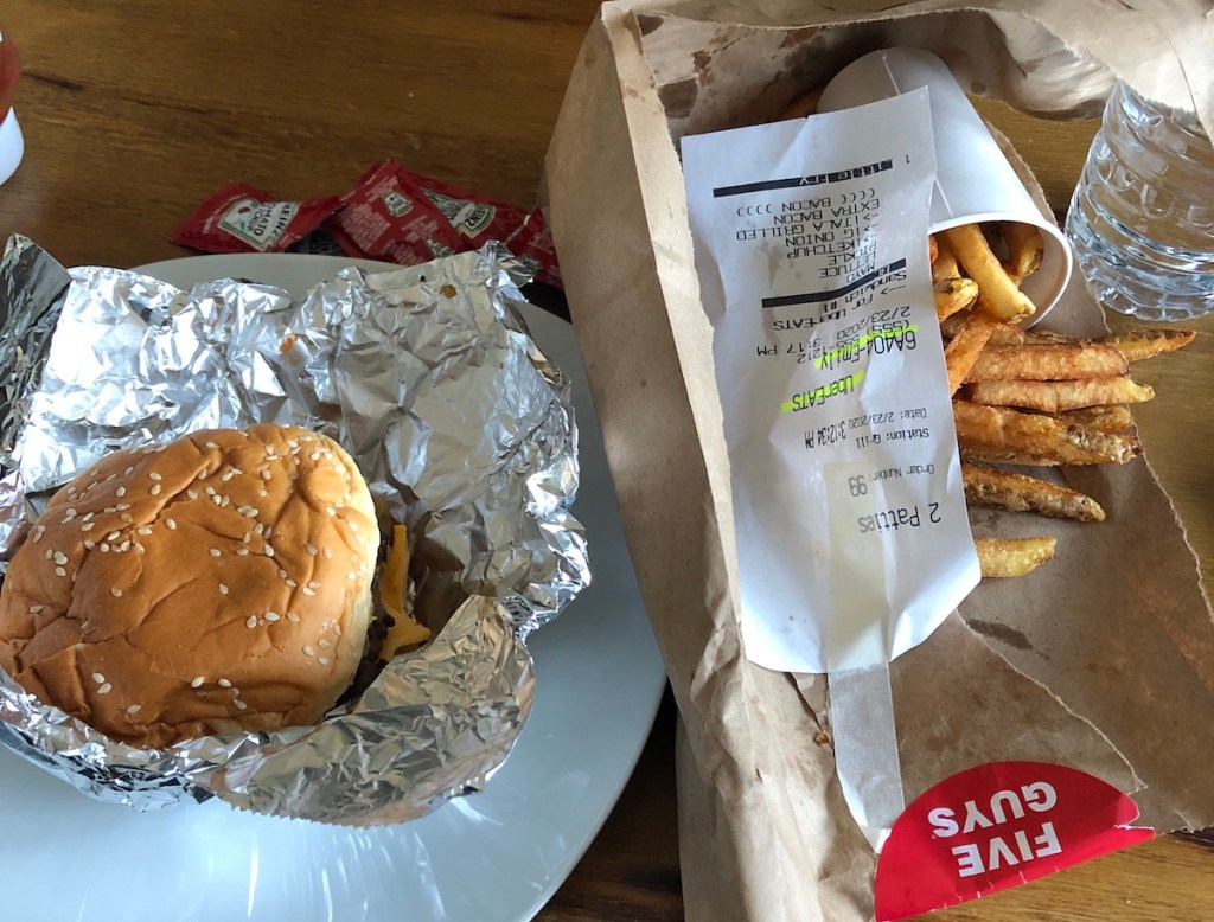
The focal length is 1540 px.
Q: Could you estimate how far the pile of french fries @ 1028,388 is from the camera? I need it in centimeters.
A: 48.1 centimeters
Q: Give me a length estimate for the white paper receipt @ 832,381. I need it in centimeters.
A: 16.9 centimeters
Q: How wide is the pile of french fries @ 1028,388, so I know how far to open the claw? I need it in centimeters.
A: 7.7 centimeters
